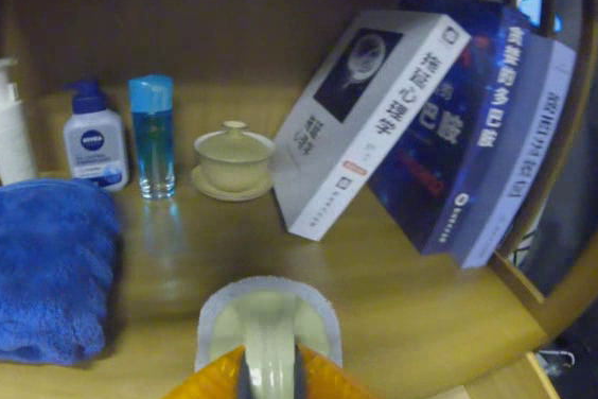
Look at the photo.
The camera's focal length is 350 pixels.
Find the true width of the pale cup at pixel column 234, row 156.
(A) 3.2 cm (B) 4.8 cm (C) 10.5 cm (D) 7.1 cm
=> (D)
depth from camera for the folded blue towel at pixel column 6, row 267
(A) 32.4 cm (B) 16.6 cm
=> (B)
